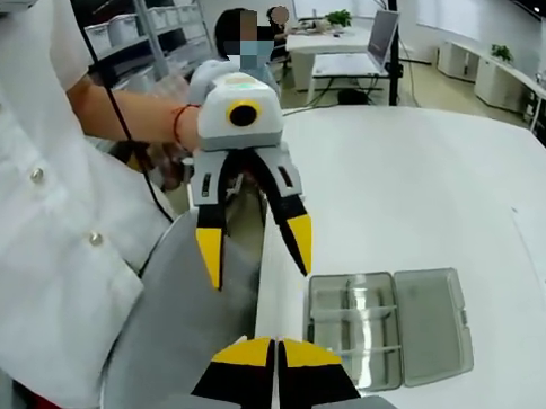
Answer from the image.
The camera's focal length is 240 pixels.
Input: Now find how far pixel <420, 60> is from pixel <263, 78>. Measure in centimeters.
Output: 452.8 cm.
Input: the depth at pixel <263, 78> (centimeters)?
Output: 97.9 cm.
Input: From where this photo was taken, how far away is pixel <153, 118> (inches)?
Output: 10.7 in.
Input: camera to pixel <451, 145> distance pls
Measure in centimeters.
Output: 52.6 cm.
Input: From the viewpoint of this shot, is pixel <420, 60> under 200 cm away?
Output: No.
